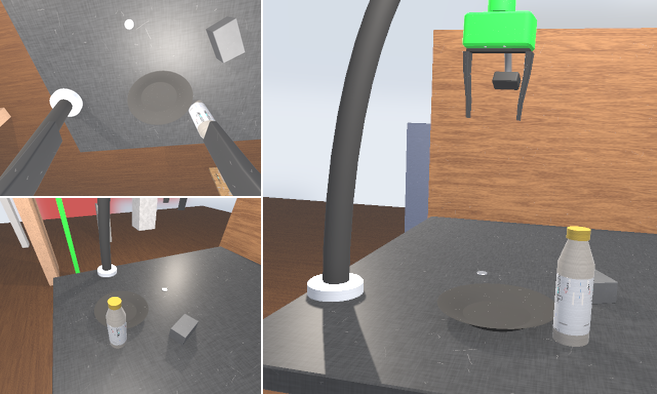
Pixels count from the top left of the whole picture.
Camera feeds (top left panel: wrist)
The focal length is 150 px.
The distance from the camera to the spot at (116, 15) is 12.4 inches.
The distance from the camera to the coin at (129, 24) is 12.7 inches.
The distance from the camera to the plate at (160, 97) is 16.6 inches.
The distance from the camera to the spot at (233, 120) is 18.2 inches.
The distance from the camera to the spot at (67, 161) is 65.7 inches.
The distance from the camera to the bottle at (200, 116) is 14.5 inches.
